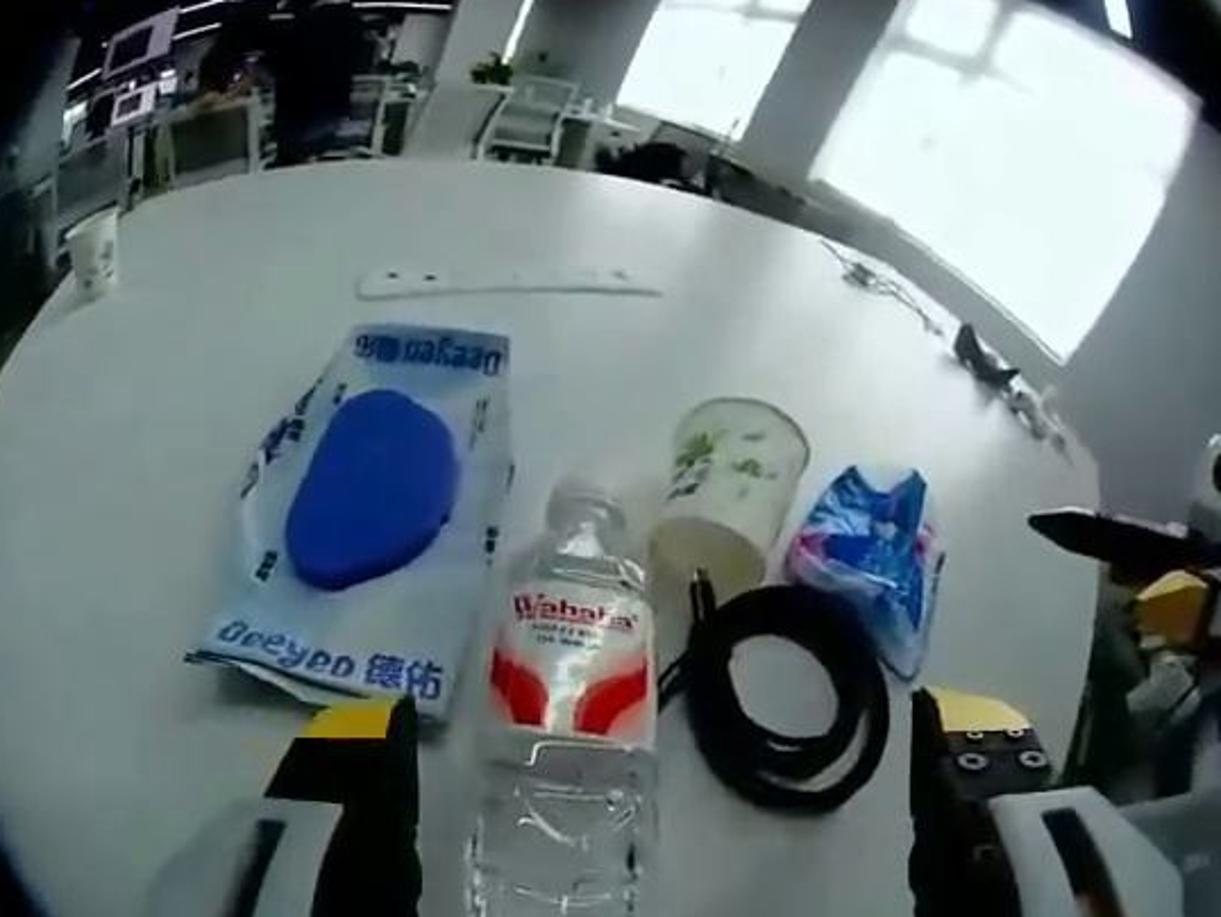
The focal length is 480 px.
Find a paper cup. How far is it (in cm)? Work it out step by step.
Pixel: (743, 450)
Endpoints: (673, 476), (784, 517)
Size in the image = sqrt((784 - 673)^2 + (517 - 476)^2) = 118 px
Physical size ≈ 5.3 cm
Distance from the camera = focal length * physical size / size in the image = 480 * 5.3 / 118 = 21.6 cm
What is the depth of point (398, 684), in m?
0.14
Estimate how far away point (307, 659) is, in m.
0.13
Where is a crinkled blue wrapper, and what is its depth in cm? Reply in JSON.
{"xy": [868, 550], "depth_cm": 26.6}
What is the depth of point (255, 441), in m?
0.19
